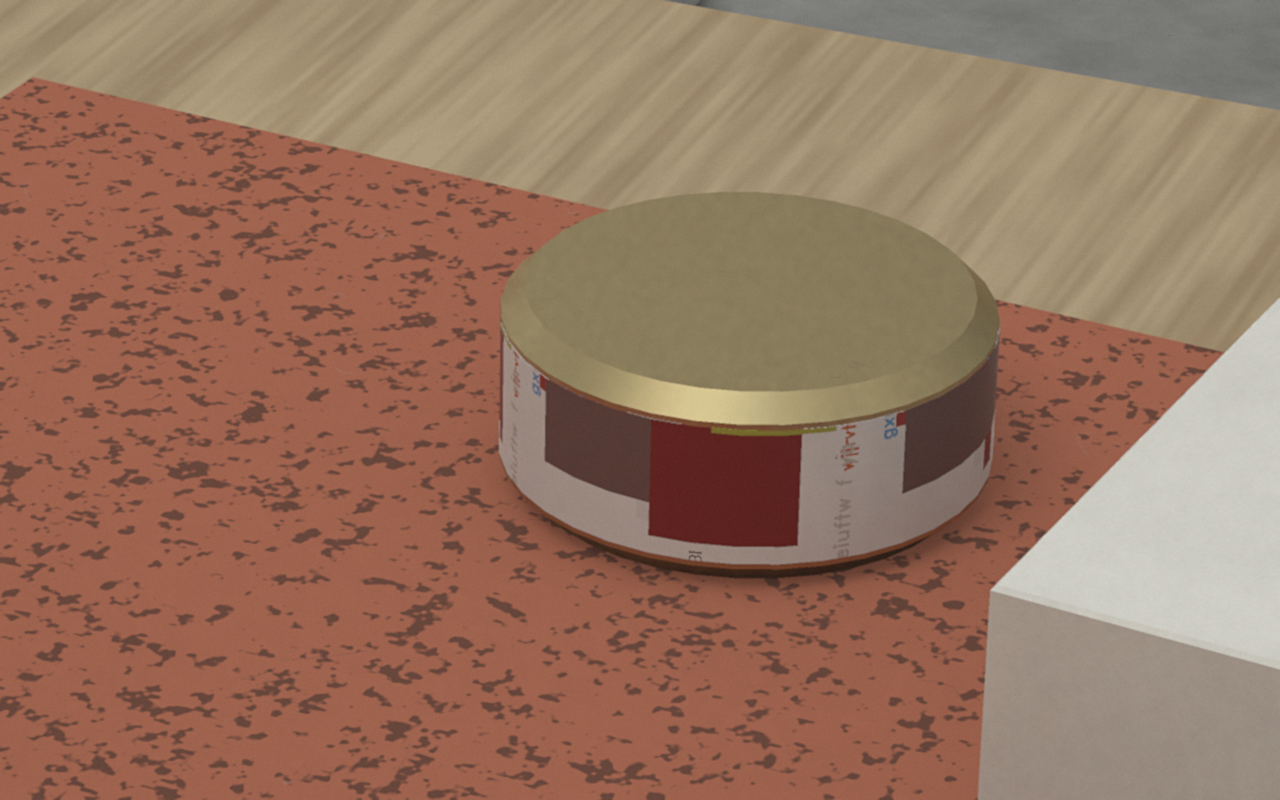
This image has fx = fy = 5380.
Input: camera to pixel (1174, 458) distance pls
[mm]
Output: 836
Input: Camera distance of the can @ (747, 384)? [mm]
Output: 882
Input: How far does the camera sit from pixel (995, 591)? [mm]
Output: 799
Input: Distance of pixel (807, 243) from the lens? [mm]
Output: 930
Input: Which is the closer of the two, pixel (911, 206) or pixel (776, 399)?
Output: pixel (776, 399)
